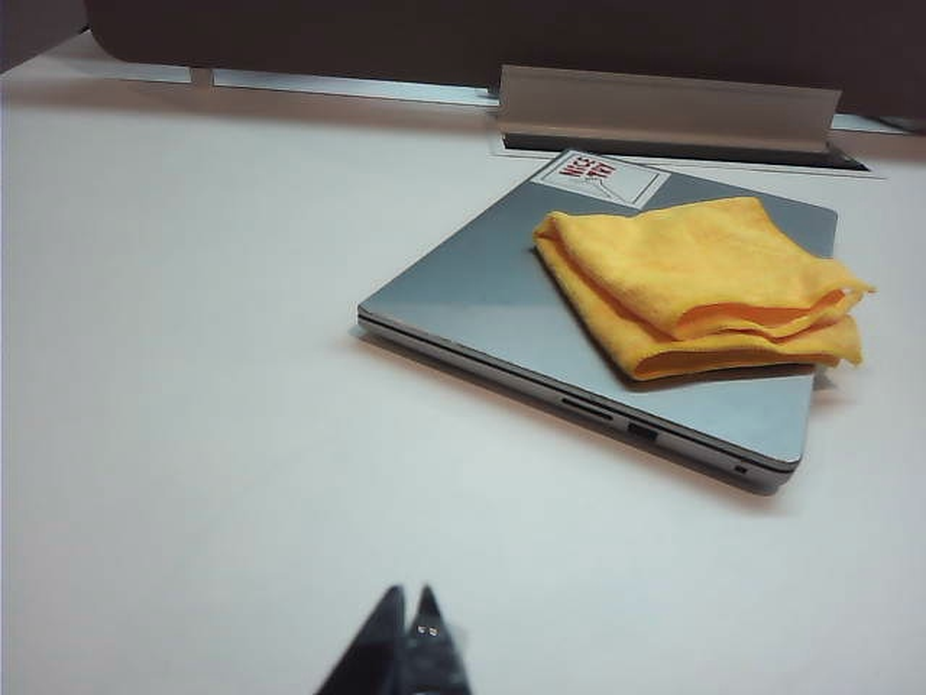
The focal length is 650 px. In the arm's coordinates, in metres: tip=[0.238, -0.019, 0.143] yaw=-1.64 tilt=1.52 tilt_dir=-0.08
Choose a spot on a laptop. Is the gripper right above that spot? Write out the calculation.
Laptop: at (492, 290)
Spot straight below the gripper: below the image
Error right in the image ~ 0.023 m
Error up in the image ~ 0.278 m
Image right, in the arm's axes = (cos(yaw), sin(yaw)) = (cos(-1.64), sin(-1.64)) = (-0.069, -0.998)
Image up, in the arm's axes = (-sin(yaw), cos(yaw)) = (0.998, -0.069)
Move = error right * image right + error up * image up = 0.023 * (-0.069, -0.998) + 0.278 * (0.998, -0.069) = (0.276, -0.042) m
New position = tip + move = (0.238, -0.019) + (0.276, -0.042) = (0.514, -0.061) m
Distance to move = sqrt(0.276**2 + (-0.042)**2) = 0.279 m
Lined up (within 0.02 m)? 0.279 >= 0.02, so no
